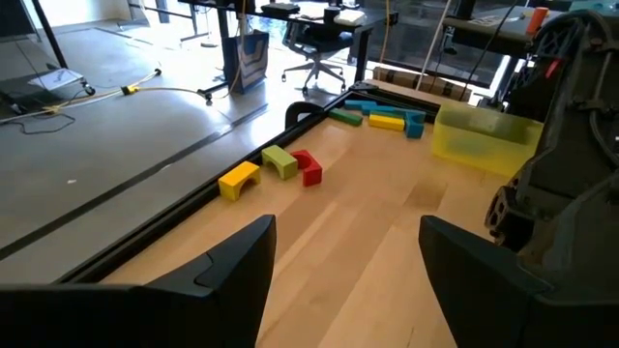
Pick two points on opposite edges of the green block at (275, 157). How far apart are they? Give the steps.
Real size ≈ 6.8 cm
Endpoints: (264, 149), (295, 174)
Apparent size = sqrt((295 - 264)^2 + (174 - 149)^2) = 40 px
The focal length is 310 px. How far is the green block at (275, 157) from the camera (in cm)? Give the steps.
Distance from the camera = focal length * real size / apparent size = 310 * 6.8 / 40 = 52.7 cm
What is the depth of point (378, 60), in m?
3.30
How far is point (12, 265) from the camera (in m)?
1.36
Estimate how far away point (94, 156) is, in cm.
203.2
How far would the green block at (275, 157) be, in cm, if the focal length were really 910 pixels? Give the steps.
Distance from the camera = focal length * real size / apparent size = 910 * 6.8 / 40 = 154.7 cm
